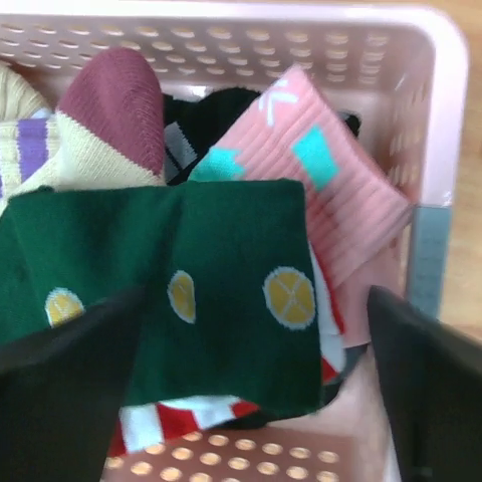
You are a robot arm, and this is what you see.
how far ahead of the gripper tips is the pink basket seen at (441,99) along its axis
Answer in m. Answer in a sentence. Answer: The pink basket seen at (441,99) lies ahead of the gripper tips, along the gripper axis, by 0.048 m.
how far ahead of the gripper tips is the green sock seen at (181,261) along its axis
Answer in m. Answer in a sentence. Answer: The green sock seen at (181,261) lies ahead of the gripper tips, along the gripper axis, by 0.008 m.
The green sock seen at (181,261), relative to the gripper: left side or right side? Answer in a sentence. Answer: Compared with the jaws, the green sock seen at (181,261) is off to the left.
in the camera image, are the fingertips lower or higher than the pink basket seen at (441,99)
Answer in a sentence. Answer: The fingertips are lower in the camera image.
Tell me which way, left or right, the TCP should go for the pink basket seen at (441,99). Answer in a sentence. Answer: Horizontally, the pink basket seen at (441,99) is offset from the gripper to the right.
